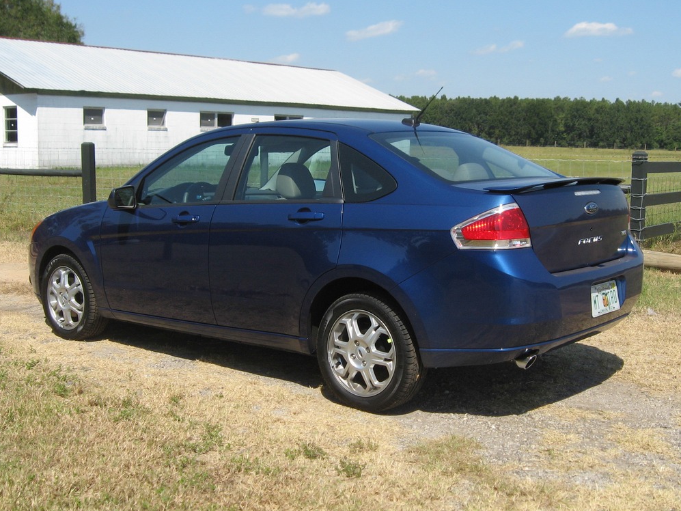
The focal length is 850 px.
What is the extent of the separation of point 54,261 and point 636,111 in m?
62.9

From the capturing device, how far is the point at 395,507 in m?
3.59

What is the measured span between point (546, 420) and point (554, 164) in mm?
19931

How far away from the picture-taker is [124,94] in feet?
109

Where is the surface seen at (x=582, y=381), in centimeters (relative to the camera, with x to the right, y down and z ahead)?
(161, 83, 561)

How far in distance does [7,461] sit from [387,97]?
44434 millimetres

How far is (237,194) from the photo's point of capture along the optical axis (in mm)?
5590

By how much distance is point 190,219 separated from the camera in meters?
5.74

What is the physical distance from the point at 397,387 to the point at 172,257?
6.53 feet

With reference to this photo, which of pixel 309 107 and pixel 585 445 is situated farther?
pixel 309 107

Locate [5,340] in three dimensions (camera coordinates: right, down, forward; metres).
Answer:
(-2.63, 0.67, 6.71)

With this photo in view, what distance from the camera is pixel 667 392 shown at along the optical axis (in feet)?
17.5

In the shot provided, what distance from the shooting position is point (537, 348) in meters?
4.55

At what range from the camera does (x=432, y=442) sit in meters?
4.43

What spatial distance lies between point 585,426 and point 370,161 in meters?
1.94

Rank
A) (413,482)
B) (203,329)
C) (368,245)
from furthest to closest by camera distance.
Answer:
(203,329), (368,245), (413,482)

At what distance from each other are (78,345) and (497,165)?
3.53m

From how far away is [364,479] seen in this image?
3.90 metres

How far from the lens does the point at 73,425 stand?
4.50 m

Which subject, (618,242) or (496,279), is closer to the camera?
(496,279)

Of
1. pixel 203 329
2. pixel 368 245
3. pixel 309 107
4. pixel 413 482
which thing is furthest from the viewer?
pixel 309 107

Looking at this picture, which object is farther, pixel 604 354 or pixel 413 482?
pixel 604 354

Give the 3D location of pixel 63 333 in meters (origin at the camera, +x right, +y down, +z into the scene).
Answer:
(-2.21, 0.62, 6.79)
